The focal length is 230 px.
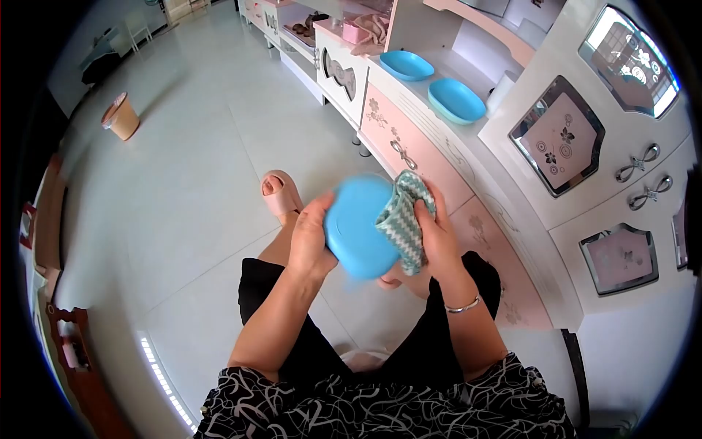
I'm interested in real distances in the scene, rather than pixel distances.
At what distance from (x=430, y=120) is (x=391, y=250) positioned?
0.329 m

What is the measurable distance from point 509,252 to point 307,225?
464 mm

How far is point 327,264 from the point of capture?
0.276 m

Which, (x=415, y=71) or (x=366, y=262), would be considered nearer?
(x=366, y=262)

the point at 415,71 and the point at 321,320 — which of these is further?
the point at 321,320

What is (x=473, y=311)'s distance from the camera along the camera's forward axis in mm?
254

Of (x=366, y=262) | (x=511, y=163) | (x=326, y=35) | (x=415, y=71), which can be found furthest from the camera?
(x=326, y=35)

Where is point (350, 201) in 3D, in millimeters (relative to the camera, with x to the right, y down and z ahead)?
(-13, -23, 270)

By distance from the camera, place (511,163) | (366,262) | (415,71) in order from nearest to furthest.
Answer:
(366,262) → (511,163) → (415,71)

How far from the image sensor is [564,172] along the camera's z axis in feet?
0.892

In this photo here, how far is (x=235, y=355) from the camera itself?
235mm

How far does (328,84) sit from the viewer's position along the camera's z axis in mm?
777

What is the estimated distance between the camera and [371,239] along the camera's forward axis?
275 millimetres

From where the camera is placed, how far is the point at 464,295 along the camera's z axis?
0.854 feet

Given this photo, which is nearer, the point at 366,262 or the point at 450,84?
the point at 366,262

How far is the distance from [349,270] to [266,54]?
153.9 cm

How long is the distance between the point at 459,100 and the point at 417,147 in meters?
0.175

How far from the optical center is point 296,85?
3.215 ft

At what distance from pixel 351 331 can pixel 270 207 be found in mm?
456

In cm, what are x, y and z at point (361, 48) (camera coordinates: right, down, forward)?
(0.0, -45.1, 46.2)

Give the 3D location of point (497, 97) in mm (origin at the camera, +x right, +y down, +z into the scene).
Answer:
(296, -268, 366)

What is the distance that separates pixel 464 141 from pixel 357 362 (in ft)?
1.798

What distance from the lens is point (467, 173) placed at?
44.9 centimetres
